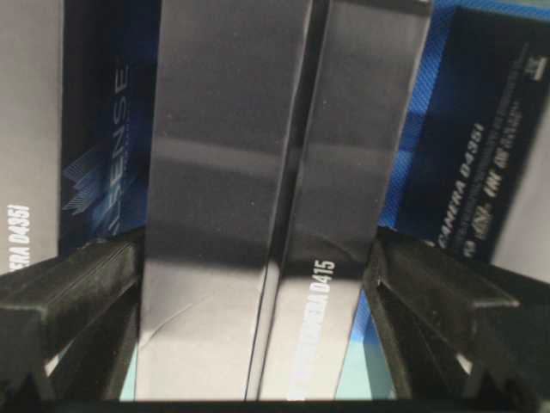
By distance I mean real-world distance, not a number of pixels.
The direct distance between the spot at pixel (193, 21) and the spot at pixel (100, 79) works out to 3.8 centimetres.
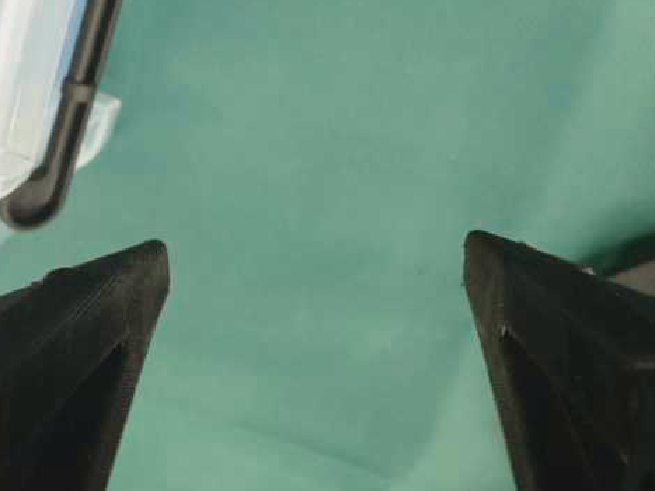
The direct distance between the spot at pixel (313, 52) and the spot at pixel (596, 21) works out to 9.2 centimetres.
